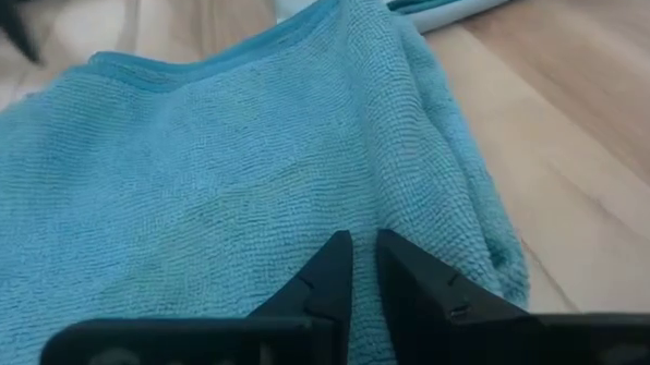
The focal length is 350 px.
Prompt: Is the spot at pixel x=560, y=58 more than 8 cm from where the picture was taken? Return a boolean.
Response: true

